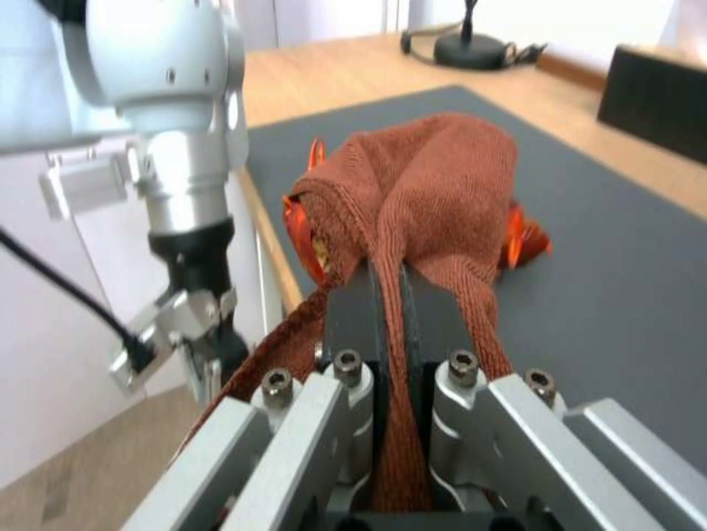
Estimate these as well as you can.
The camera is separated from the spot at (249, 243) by 1.101m.
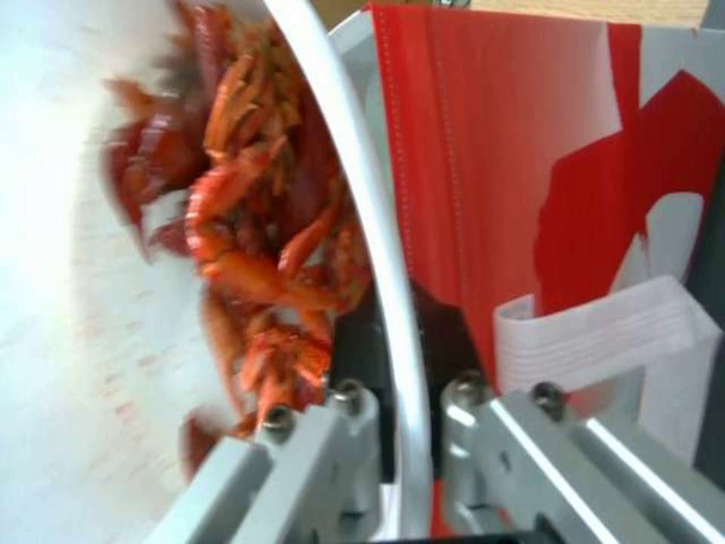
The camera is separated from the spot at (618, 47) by 0.207m.
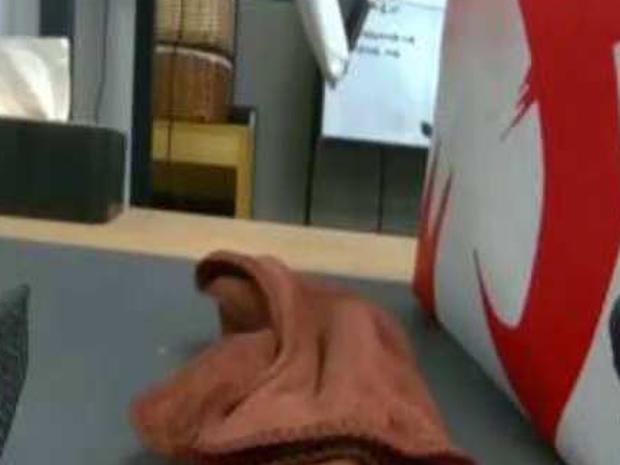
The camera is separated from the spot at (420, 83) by 2.320m.
